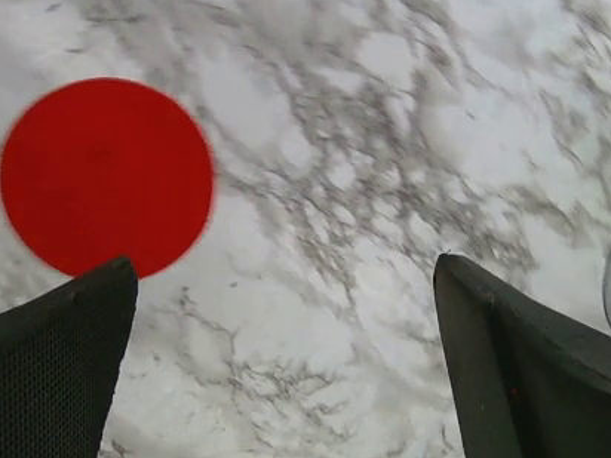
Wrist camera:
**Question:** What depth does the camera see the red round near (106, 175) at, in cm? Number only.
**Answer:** 22.9

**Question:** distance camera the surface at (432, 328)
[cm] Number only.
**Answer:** 50.8

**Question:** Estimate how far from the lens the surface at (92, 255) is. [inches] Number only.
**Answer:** 9.2

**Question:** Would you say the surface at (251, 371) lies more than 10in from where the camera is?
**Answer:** Yes.

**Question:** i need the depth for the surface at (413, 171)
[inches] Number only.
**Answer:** 18.6

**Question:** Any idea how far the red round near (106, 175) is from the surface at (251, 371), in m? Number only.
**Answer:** 0.258

